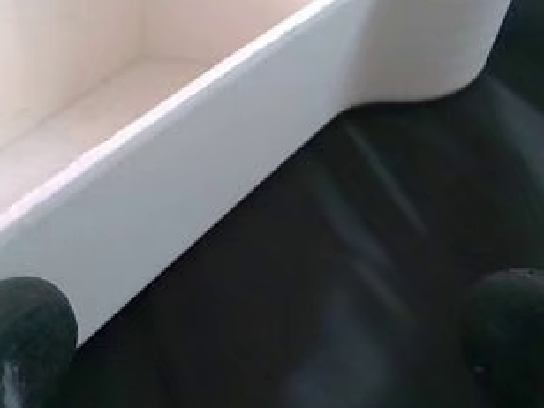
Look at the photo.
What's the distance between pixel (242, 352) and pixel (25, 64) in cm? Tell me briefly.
Estimated: 8.3 cm.
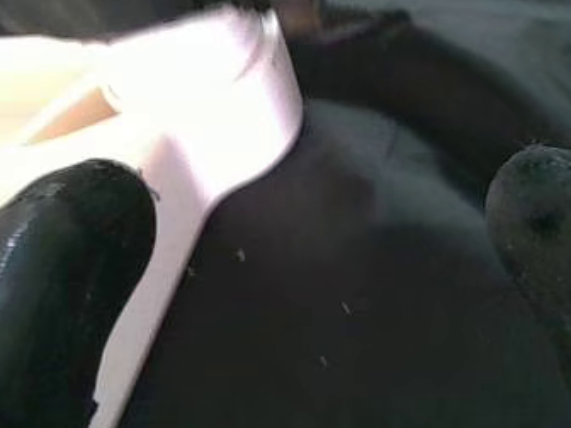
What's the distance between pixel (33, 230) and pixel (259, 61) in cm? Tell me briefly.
Estimated: 13.0 cm.
